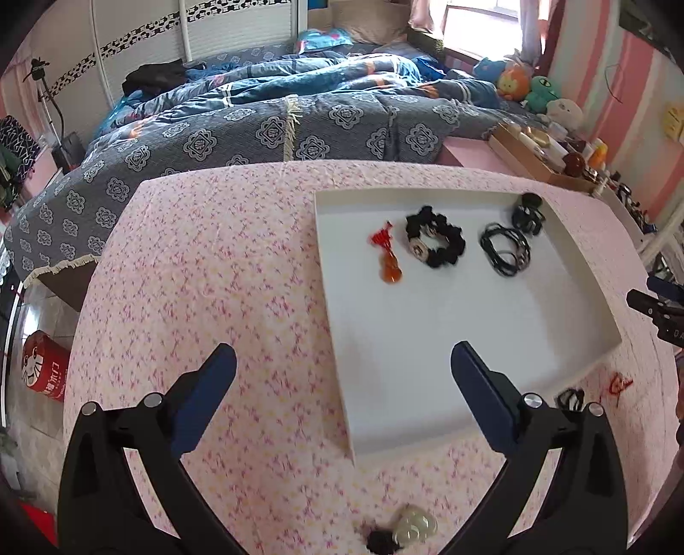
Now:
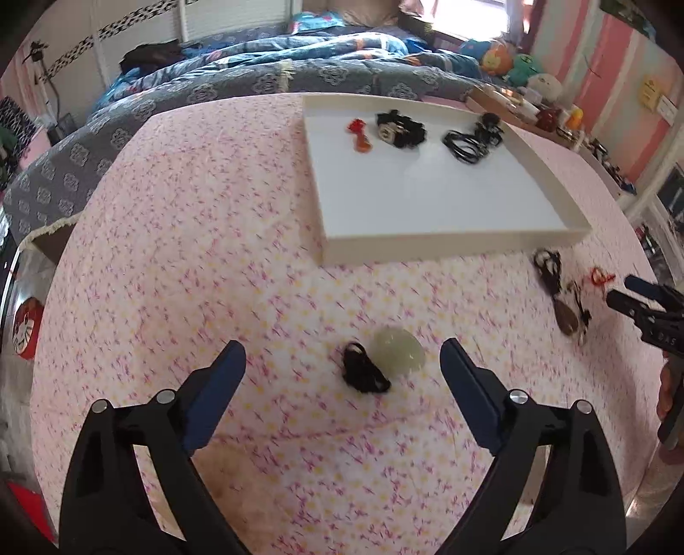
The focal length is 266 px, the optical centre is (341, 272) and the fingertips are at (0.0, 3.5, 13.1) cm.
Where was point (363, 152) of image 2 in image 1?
[391, 283]
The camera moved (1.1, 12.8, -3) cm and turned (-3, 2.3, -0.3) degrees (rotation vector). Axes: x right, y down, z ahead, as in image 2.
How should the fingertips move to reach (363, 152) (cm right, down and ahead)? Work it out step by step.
Match in image 1: (391, 283)
Lens distortion: too large to triangulate
Estimated depth ≈ 26.7 cm
Right of the camera ≈ 2.3 cm
Down from the camera ≈ -13.1 cm
From the fingertips = (right, down, depth) − fingertips = (2.3, -13.1, 26.7) − (0.0, 3.5, 13.1) = (2.3, -16.6, 13.6) cm
Would the fingertips close on that exact spot? no
